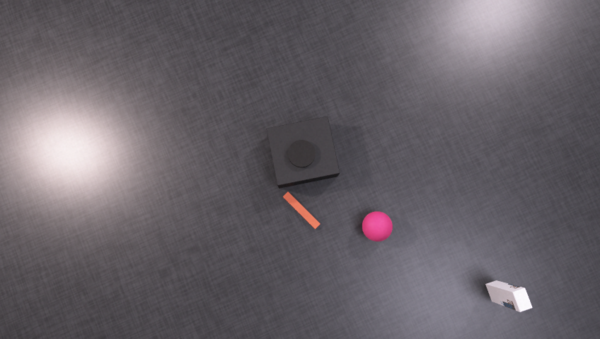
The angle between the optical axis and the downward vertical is 7 deg.
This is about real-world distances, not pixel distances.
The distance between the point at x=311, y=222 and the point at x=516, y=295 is 26.3cm.
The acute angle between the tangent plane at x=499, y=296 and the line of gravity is 0 deg.
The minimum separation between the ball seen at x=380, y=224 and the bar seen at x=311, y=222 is 5.6cm.
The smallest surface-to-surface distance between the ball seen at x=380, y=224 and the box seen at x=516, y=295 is 14.6cm.
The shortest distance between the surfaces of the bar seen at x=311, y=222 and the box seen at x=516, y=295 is 23.6cm.
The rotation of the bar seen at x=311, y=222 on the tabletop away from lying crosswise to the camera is 45 deg.
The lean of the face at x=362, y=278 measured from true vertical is 90 deg.
